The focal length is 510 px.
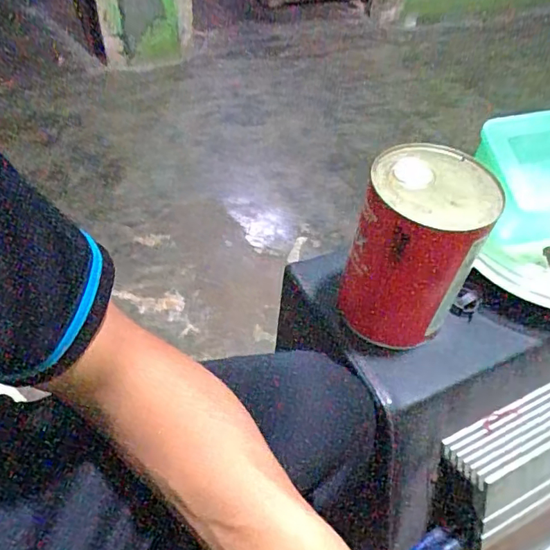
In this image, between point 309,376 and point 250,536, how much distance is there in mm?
169

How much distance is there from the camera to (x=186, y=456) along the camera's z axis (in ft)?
1.020

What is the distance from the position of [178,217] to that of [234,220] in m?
0.133

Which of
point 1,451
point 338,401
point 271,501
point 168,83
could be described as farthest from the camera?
point 168,83

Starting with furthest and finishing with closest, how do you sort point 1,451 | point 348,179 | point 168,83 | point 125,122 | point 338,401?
point 168,83 → point 125,122 → point 348,179 → point 338,401 → point 1,451

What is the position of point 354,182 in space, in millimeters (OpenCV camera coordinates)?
(193, -225, 1239)

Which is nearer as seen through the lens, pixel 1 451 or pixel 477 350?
pixel 1 451

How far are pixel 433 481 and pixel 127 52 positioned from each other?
1.629m

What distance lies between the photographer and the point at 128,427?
321mm

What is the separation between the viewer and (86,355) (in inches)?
12.67

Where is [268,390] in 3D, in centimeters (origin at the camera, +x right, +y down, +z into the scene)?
(-0.6, 10.3, 45.4)

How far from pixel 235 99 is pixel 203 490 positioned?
4.596 ft

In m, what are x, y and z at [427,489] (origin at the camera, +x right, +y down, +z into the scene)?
(0.143, 0.202, 0.480)

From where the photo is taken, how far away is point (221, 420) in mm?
326

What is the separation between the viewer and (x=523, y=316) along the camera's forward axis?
47.3cm

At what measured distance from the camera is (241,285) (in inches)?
39.52

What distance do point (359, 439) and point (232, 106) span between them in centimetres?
129.0

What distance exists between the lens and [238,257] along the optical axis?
1.074 meters

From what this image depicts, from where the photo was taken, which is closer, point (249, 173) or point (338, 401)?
point (338, 401)

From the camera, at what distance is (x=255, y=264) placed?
1034 mm

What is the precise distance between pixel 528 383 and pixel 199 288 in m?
0.666

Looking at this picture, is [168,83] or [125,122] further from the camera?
[168,83]

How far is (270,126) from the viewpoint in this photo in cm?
153.5
